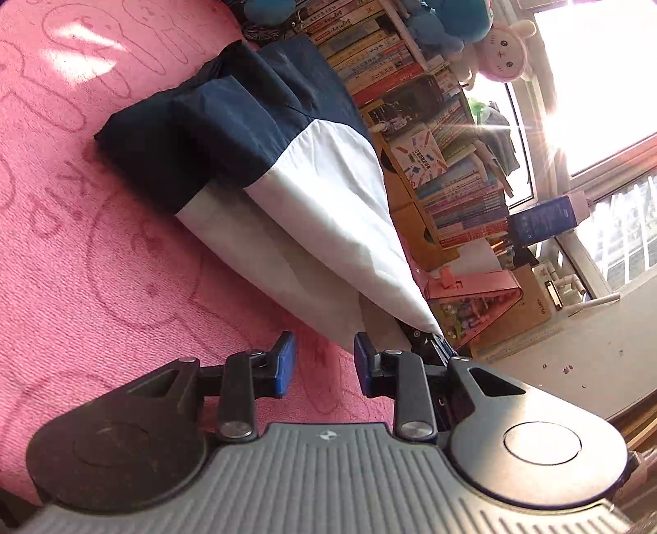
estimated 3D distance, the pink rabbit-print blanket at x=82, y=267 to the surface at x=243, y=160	7.9 cm
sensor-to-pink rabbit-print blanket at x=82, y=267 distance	8.7 cm
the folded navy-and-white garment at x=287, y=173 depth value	13.6 cm
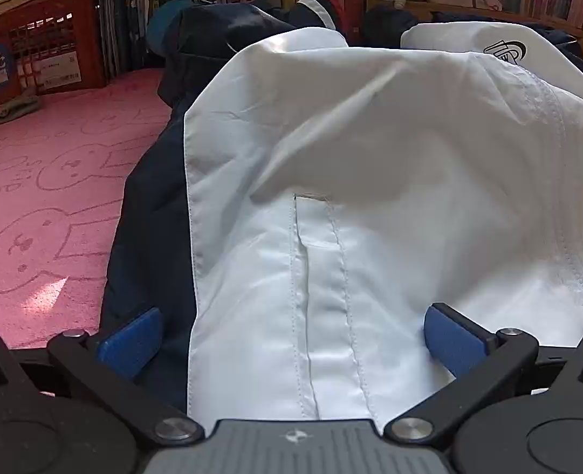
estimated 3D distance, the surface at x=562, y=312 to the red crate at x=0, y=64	63.9 cm
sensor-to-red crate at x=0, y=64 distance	40.9 cm
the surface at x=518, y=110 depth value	14.8 cm
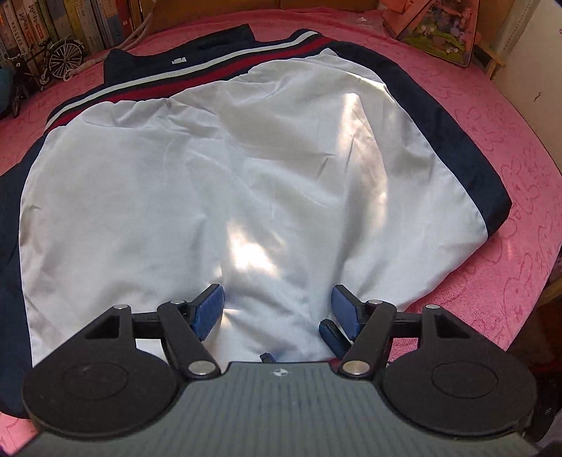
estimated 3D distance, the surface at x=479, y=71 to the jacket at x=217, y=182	62.2 cm
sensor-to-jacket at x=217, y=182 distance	17.1 cm
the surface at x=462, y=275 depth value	18.3 cm
